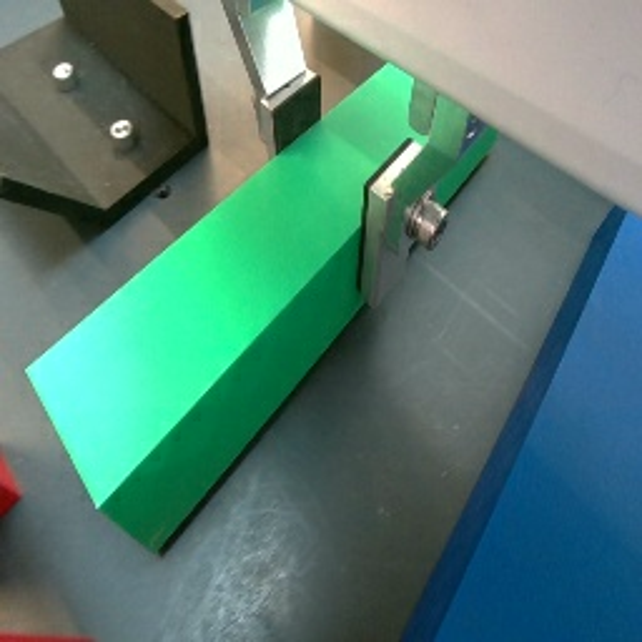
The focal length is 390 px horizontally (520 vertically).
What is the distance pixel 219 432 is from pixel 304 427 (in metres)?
0.030

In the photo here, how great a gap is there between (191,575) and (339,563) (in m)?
0.045

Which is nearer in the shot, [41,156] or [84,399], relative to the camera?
[84,399]

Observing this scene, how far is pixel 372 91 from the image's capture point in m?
0.170

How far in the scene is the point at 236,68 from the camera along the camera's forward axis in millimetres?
222

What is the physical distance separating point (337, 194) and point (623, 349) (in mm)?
95

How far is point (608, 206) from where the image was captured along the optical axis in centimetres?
18.8

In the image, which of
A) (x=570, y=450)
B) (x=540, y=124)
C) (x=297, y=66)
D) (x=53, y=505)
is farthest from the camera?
(x=297, y=66)

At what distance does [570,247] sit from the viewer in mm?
176

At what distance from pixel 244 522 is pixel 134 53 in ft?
0.559

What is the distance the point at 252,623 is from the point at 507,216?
0.541 ft

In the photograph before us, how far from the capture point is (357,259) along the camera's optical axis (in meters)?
0.142

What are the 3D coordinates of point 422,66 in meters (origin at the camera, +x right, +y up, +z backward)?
(0.020, 0.034, -0.070)

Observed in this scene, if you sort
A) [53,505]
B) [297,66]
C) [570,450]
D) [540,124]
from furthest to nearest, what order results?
[297,66], [53,505], [570,450], [540,124]

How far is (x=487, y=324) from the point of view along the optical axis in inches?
6.19

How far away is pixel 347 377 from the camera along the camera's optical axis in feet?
0.477

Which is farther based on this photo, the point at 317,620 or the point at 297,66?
the point at 297,66

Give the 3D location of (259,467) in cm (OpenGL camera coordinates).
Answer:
(-1.8, -3.7, -13.1)

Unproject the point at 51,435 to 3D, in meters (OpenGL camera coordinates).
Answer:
(-0.089, -0.029, -0.132)

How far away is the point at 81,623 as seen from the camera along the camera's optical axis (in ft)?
0.362

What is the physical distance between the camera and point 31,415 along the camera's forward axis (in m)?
0.135

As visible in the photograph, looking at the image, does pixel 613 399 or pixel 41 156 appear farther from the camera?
pixel 41 156
